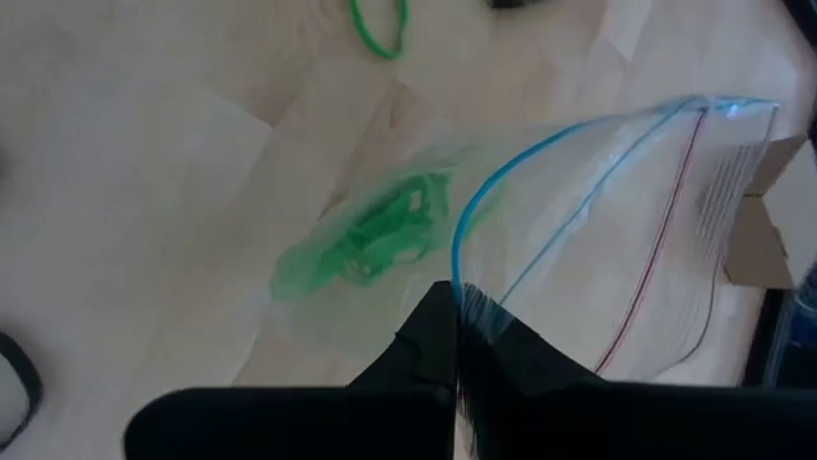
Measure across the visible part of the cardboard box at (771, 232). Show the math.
Actual size ≈ 13.9 cm
Endpoints: (771, 143), (771, 288)
Apparent size = 288 − 143 = 145 px
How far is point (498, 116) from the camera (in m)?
0.29
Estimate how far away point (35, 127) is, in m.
0.18
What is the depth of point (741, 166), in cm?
40.0
